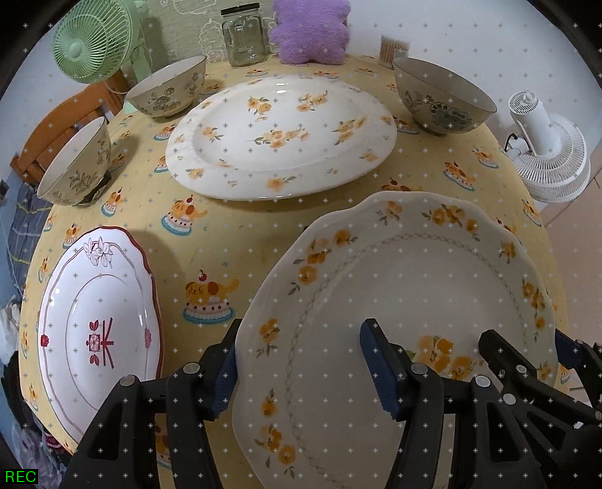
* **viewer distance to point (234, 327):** 10cm
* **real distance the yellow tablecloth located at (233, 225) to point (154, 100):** 22cm
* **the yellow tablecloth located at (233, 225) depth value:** 16cm
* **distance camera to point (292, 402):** 10cm
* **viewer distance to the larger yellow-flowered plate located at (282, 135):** 20cm
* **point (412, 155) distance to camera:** 19cm
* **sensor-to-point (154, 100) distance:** 19cm
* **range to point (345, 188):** 17cm
